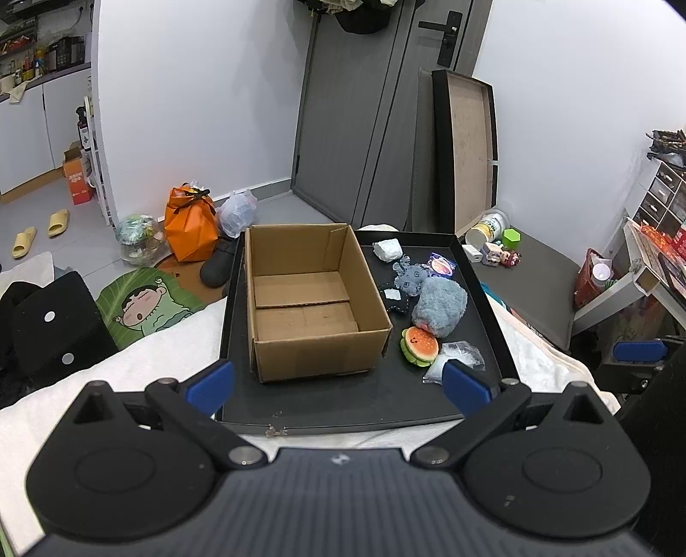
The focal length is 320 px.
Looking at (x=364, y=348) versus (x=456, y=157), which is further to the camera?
(x=456, y=157)

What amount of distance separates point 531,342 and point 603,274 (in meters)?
0.287

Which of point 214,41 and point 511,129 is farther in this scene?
point 214,41

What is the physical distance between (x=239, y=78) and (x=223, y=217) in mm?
598

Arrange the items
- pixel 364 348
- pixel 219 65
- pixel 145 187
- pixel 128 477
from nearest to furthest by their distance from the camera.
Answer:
pixel 128 477
pixel 364 348
pixel 219 65
pixel 145 187

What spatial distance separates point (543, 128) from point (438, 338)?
29.34 inches

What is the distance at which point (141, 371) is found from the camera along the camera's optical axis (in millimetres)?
354

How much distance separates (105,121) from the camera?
786 millimetres

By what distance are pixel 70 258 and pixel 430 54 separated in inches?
65.48

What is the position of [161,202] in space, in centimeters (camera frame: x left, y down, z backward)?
(75.1, -35.5, -117.2)

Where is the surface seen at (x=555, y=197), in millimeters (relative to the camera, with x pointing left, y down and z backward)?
(-656, -268, -782)

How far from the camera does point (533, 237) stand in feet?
2.919

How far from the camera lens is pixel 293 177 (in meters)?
1.646

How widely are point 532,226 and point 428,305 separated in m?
0.700

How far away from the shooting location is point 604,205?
667 mm

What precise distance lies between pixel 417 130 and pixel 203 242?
870 millimetres

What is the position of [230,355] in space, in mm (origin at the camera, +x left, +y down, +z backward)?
(144, 93, -400)

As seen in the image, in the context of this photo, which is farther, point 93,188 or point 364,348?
point 93,188

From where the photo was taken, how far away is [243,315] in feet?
1.481

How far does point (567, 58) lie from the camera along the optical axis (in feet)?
1.796

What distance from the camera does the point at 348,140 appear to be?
1289 millimetres

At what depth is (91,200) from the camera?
1.355m

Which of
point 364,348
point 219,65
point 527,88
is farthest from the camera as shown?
point 219,65
